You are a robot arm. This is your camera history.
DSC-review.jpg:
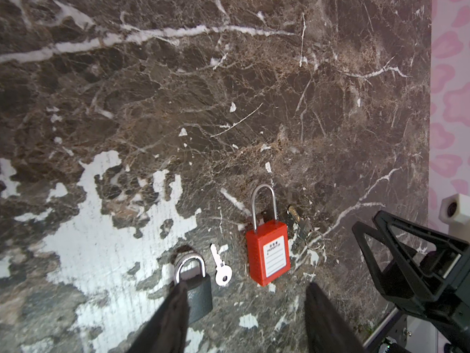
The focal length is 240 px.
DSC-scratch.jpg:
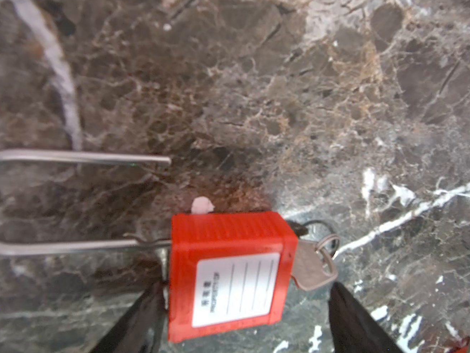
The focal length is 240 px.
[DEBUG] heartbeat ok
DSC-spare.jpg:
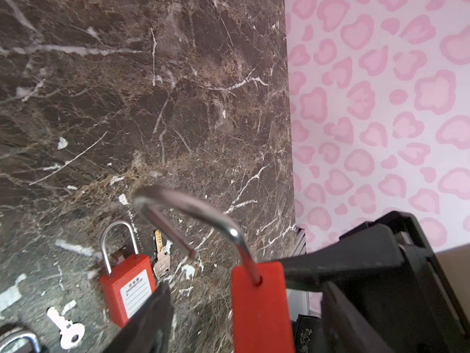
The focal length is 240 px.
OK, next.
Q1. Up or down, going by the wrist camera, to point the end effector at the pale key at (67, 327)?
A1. The answer is down.

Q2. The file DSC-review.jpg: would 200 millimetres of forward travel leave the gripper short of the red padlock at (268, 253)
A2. no

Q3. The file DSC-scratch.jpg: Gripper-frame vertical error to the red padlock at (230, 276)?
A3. Shift 15 millimetres up to line up.

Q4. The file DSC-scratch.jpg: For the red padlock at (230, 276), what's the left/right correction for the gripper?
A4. 4 millimetres to the left or so.

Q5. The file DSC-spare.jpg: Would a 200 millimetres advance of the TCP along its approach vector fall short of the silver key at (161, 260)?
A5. no

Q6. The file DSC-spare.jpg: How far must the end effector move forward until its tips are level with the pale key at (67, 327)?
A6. That'd be 53 millimetres.

